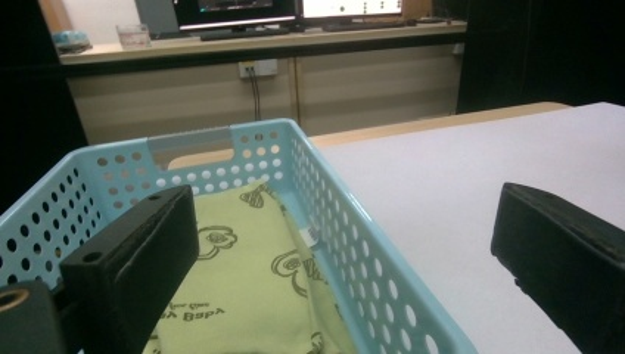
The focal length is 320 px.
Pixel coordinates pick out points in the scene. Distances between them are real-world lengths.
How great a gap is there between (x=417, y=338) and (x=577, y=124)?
21.87 inches

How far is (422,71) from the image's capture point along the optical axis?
1.702 m

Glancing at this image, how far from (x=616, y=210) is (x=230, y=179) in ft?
1.276

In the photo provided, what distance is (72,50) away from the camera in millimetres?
1267

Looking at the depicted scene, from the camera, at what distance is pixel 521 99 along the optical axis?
1.401 m

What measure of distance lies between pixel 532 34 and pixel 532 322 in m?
1.463

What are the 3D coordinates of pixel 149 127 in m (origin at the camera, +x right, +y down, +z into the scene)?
(-0.689, -0.208, 1.345)

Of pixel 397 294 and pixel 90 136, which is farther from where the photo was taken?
pixel 90 136

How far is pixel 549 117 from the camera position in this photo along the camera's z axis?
54.3 cm

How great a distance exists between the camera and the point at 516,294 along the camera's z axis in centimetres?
22.9

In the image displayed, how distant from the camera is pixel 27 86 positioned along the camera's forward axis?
35.54 inches

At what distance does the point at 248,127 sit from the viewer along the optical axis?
0.329m

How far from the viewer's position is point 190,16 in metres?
1.552

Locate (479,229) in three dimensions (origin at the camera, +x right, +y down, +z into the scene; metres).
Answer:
(0.154, 0.048, 0.294)

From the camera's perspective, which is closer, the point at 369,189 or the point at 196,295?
the point at 196,295

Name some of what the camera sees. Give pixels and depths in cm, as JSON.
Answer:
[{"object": "cloth", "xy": [243, 280], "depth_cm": 20.9}, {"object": "basket", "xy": [354, 250], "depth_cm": 19.1}]

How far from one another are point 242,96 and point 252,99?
0.157 feet

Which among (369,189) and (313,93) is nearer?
(369,189)
